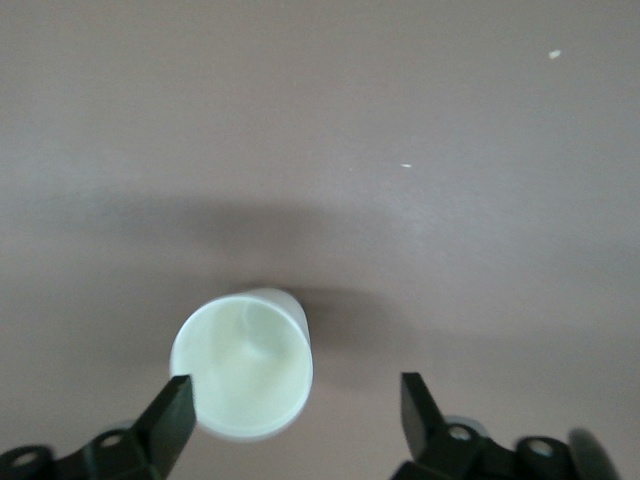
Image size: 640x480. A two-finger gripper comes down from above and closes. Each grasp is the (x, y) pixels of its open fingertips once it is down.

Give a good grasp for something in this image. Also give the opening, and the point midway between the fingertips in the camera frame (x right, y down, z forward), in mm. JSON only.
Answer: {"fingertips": [[190, 309], [317, 390]], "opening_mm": 90, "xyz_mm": [-41, 65, 231]}

